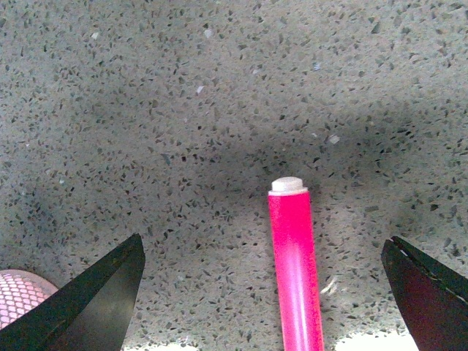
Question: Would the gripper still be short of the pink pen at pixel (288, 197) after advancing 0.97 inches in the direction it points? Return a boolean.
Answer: false

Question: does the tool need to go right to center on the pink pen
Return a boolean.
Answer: true

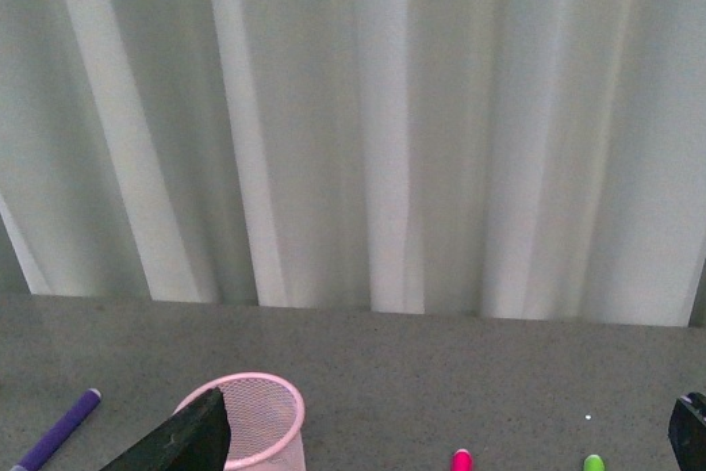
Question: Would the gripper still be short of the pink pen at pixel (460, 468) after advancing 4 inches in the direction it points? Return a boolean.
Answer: true

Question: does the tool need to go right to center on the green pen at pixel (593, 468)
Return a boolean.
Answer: true

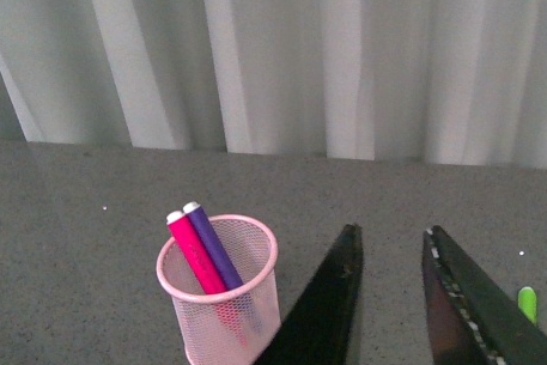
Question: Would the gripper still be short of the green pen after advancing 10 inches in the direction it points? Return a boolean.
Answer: false

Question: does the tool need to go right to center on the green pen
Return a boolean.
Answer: true

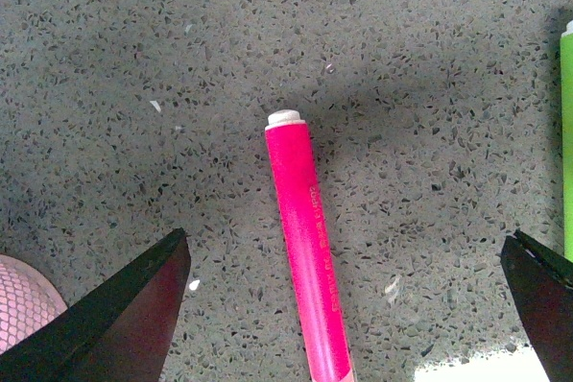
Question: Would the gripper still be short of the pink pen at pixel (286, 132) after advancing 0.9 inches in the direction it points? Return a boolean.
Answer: true

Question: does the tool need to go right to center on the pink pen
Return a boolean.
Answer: false

